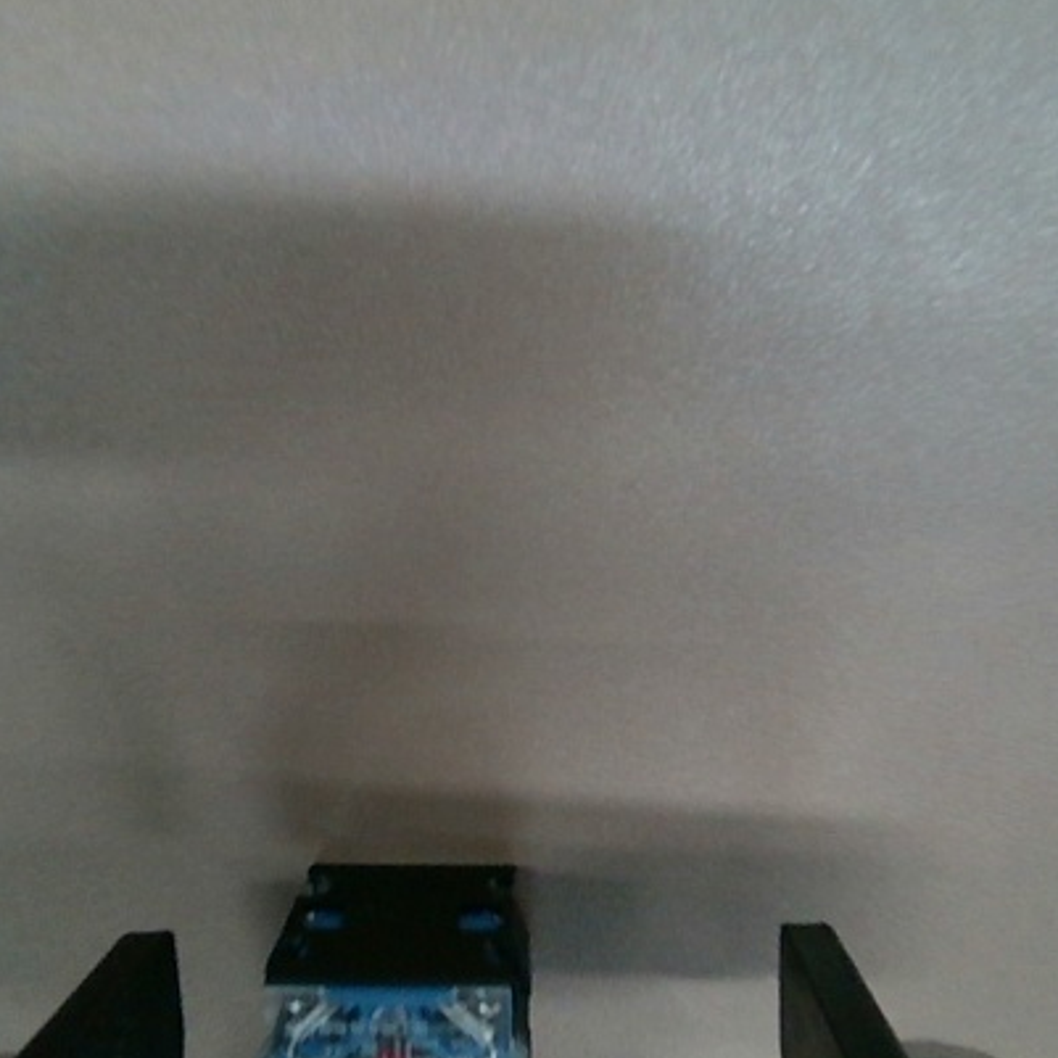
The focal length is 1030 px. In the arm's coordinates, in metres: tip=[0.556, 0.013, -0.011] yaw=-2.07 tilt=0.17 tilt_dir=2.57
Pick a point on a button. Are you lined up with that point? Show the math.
Button: at (391, 1030)
Going straight down, the gripper lands at: (480, 945)
Offset right in the image ≈ -0.009 m
Offset up in the image ≈ 0.012 m (measured in the arm's xy plane; from this camera angle, the point appears below the landing spot)
Image right, in the arm's axes = (cos(yaw), sin(yaw)) = (cos(-2.07), sin(-2.07)) = (-0.479, -0.878)
Image up, in the arm's axes = (-sin(yaw), cos(yaw)) = (0.878, -0.479)
Move = offset right × image right + offset up × image up = -0.009 × (-0.479, -0.878) + 0.012 × (0.878, -0.479) = (0.015, 0.002) m
Goal = tip + move = (0.556, 0.013) + (0.015, 0.002) = (0.571, 0.015) m
Length of the move = √(0.015² + 0.002²) = 0.015 m
Lined up (within 0.02 m)? 0.015 < 0.02, so yes
